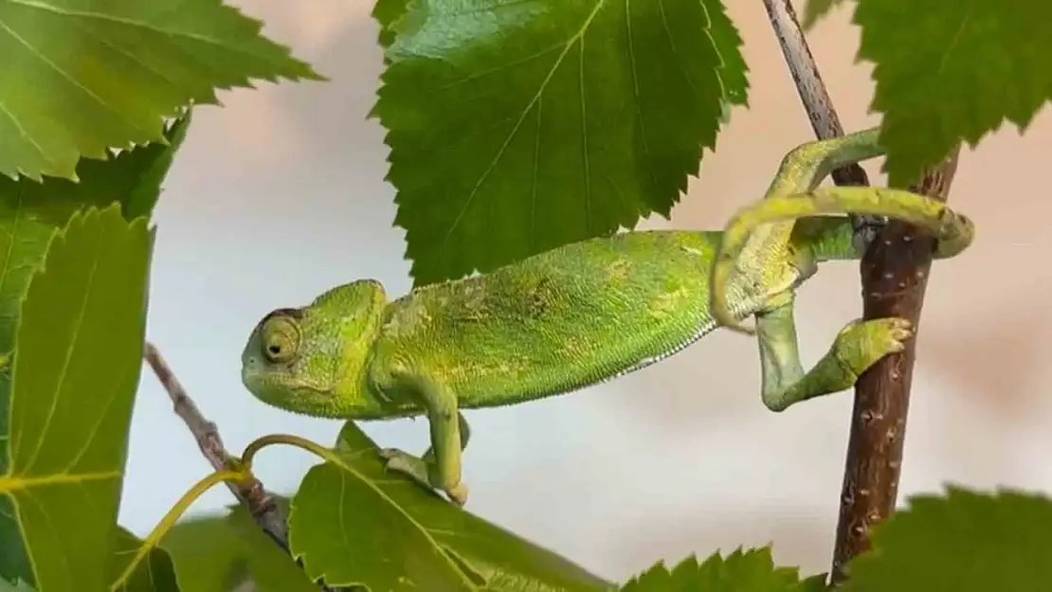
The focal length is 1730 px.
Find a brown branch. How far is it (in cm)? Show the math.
Location: (887, 376)
Edge pixels: (843, 579), (953, 150)
Size in pixels = sqrt((953 - 843)^2 + (579 - 150)^2) = 443 px
Physical size: about 6.7 cm
Depth = focal length * physical size / size in pixels = 1730 * 6.7 / 443 = 26.2 cm
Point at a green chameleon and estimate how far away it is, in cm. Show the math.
Location: (589, 313)
Edge pixels: (251, 392), (972, 229)
Size in pixels = sqrt((972 - 251)^2 + (392 - 229)^2) = 739 px
Physical size: about 11.9 cm
Depth = focal length * physical size / size in pixels = 1730 * 11.9 / 739 = 27.9 cm
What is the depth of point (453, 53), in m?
0.297
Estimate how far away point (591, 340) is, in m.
0.278
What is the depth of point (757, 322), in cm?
27.8
